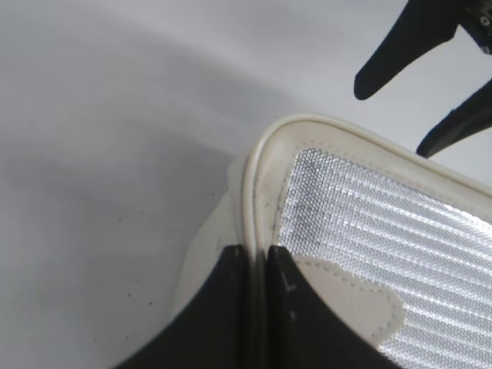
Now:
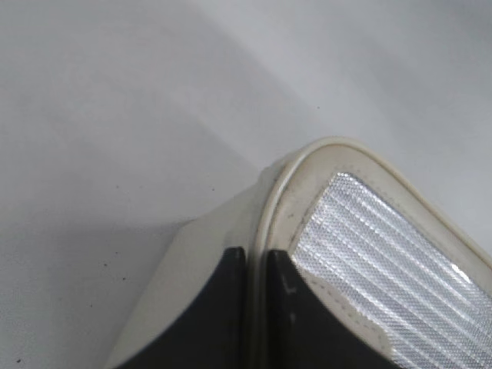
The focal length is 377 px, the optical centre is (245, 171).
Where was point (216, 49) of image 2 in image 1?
[175, 64]
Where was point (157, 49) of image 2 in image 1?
[118, 83]
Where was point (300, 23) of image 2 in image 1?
[251, 12]
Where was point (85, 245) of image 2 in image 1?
[102, 288]
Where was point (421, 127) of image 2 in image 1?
[404, 73]
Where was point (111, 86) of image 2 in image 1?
[85, 132]
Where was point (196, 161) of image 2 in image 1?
[186, 177]
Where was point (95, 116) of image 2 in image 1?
[77, 164]
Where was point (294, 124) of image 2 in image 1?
[273, 112]
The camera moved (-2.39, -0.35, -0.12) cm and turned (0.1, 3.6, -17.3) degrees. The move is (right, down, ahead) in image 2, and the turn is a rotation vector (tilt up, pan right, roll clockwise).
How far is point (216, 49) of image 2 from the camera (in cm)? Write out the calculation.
Same point in image 1: (175, 64)
Lens distortion: small
Corrected for the turn = (175, 64) rotated by (-0.1, -3.6, 17.3) degrees = (186, 44)
Disparity in x = 186 - 216 = -30 px
Pixels from centre = 186 - 245 = -59 px
Depth = (focal length * move right - pixels from centre * move ahead) / disparity = (377 * (-2.39) - (-59) * (-0.12)) / (-30) = (-901.03 - 7.08) / (-30) = -908.11 / (-30) = 30.3 cm
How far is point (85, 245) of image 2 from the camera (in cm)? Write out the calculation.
Same point in image 1: (102, 288)
Lens distortion: small
Corrected for the turn = (102, 288) rotated by (-0.1, -3.6, 17.3) degrees = (45, 239)
Disparity in x = 45 - 85 = -40 px
Pixels from centre = 45 - 245 = -200 px
Depth = (focal length * move right - pixels from centre * move ahead) / disparity = (377 * (-2.39) - (-200) * (-0.12)) / (-40) = (-901.03 - 24) / (-40) = -925.03 / (-40) = 23.1 cm
